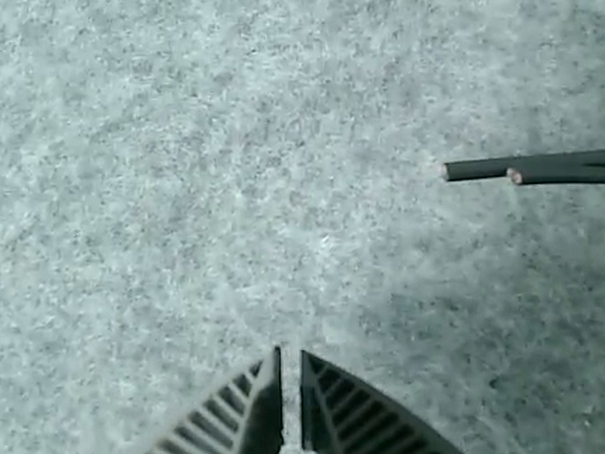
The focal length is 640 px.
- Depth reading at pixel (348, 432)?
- Around 4 inches.
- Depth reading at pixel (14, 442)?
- Around 6 inches.
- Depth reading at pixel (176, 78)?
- Around 7 inches.
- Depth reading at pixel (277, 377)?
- Around 5 inches.
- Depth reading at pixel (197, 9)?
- Around 7 inches.
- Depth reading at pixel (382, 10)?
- Around 6 inches.
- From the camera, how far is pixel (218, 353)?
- I'd say 6 inches.
